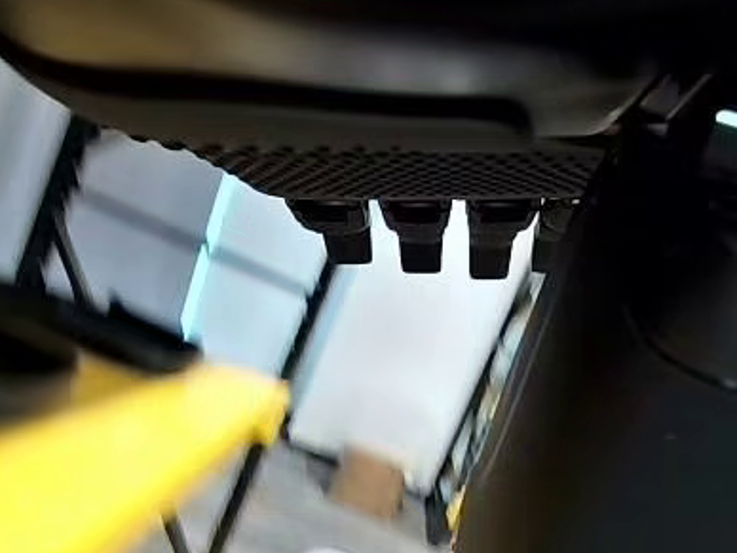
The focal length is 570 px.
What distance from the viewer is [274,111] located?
0.195 ft

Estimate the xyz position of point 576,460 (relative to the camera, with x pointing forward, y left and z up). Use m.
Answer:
(0.057, -0.022, -0.019)

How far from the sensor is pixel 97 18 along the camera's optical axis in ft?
0.17

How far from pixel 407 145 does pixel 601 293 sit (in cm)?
2.6

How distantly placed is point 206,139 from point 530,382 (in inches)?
1.78

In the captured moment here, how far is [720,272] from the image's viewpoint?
45 mm

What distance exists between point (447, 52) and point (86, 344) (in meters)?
0.85

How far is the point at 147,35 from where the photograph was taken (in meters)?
0.05

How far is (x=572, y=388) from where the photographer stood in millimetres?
57

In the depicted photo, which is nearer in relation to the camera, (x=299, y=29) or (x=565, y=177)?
(x=299, y=29)

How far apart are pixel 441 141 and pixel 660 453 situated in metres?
0.04

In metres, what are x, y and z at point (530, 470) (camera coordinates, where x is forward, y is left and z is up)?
(0.063, -0.018, -0.022)

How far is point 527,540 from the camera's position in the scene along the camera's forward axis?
0.06 metres

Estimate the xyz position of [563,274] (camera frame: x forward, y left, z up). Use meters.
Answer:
(0.061, -0.021, 0.000)

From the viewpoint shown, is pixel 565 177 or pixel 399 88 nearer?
pixel 399 88

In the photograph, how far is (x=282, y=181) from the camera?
9.6 centimetres

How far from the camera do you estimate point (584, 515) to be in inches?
2.25

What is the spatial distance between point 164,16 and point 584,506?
0.06 metres

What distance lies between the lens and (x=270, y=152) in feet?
0.26

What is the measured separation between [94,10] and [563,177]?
54 millimetres
